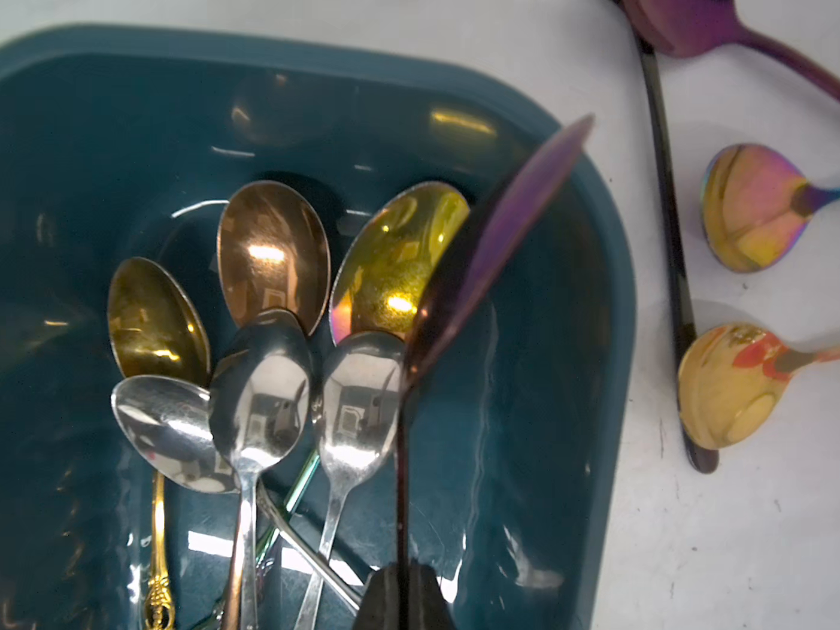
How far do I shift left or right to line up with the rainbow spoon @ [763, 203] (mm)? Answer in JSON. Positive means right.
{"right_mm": 111}
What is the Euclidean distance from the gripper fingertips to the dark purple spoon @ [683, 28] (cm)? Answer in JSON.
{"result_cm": 18.0}
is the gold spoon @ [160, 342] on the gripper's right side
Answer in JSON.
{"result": false}
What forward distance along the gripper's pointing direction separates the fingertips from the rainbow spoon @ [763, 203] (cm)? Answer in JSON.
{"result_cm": 6.9}
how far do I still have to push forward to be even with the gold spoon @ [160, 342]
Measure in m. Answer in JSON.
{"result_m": 0.058}
